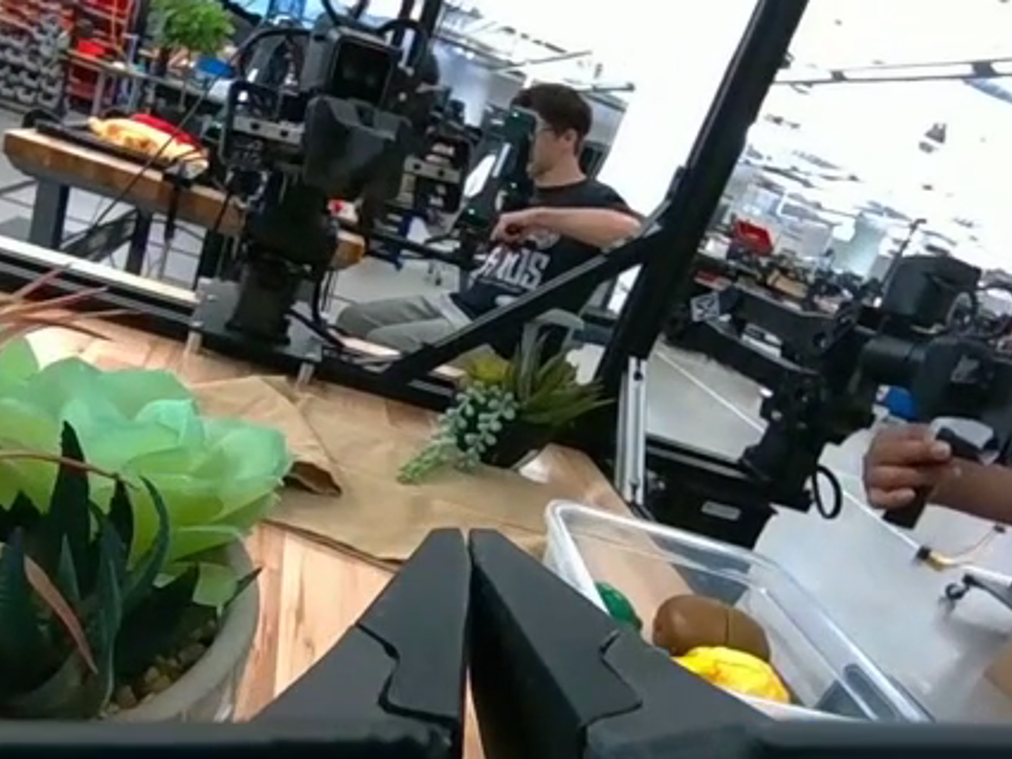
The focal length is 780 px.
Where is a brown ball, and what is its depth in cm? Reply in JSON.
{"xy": [696, 622], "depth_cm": 44.9}
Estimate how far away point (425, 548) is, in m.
0.100
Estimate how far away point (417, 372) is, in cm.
78.8
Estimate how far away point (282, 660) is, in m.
0.363
